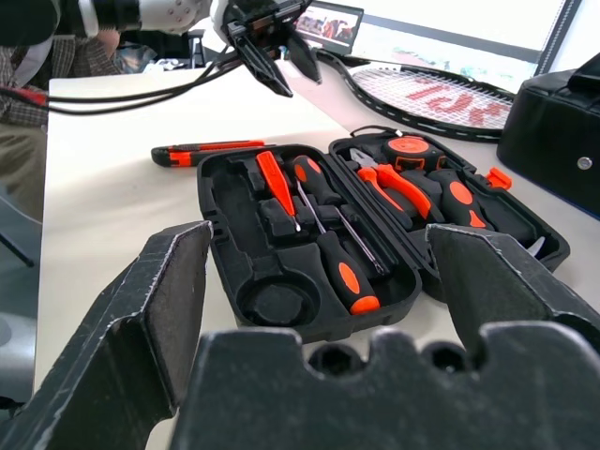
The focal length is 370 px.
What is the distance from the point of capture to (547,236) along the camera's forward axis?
1.037ft

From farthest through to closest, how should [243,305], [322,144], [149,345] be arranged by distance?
[322,144], [243,305], [149,345]

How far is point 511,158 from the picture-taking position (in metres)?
0.46

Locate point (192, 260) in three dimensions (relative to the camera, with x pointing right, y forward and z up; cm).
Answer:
(-2.4, 8.5, -0.9)

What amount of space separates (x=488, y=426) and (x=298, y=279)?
0.24 meters

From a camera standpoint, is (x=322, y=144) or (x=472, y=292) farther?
(x=322, y=144)

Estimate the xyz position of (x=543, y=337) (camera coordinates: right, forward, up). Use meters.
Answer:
(0.034, 0.051, -0.016)

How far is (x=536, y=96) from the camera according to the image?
1.379ft

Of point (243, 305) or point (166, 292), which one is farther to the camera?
point (243, 305)

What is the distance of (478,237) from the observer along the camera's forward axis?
0.255 ft

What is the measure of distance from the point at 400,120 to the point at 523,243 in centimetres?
29.2

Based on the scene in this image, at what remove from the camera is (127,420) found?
62mm

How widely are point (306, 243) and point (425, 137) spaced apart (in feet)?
0.74

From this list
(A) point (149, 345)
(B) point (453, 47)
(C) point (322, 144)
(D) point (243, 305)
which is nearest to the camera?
(A) point (149, 345)

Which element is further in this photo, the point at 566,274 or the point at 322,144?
the point at 322,144

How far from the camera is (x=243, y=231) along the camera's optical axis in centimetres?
33.3

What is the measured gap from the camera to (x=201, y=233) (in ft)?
0.31

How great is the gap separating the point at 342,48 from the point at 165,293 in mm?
1054

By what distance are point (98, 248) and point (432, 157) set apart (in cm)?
34.8

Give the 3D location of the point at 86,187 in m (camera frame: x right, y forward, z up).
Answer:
(-0.220, 0.390, 0.037)

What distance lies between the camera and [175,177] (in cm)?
41.3

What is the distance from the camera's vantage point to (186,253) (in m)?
0.08

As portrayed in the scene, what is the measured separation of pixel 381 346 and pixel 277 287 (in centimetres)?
22.2
